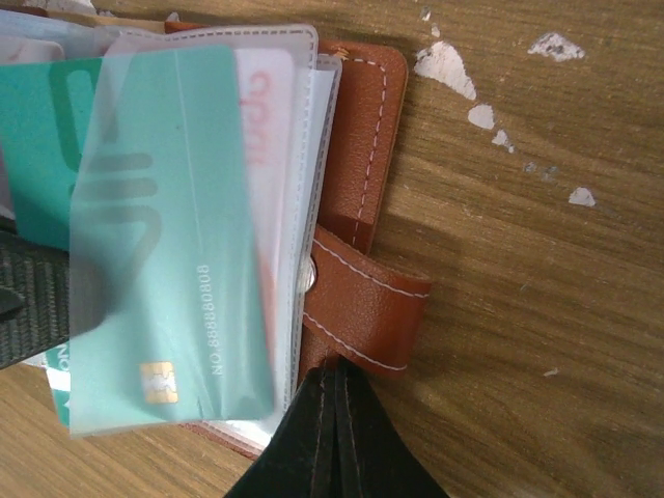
Q: depth of point (466, 356)
Reply in plain English.
A: It's roughly 8.5 cm from the lens.
Q: Can you tell how far point (77, 226) is from the camera? Reply in plain English.
A: That's 9.4 cm.
Q: Point (618, 329) is how far from the camera? Reply in plain English.
A: Somewhere near 7.4 cm.
Q: Compare point (33, 434) with point (614, 258): which one is closer to the camera? Reply in plain English.
A: Looks like point (614, 258).
Q: Where along the depth axis is point (288, 364), counting from the camera? Reply in plain English.
A: Close to 9.0 cm.
Q: Check whether the distance from the camera to point (527, 449) is below 3.5 cm. Write 1 for yes and 0 for no.
A: 0
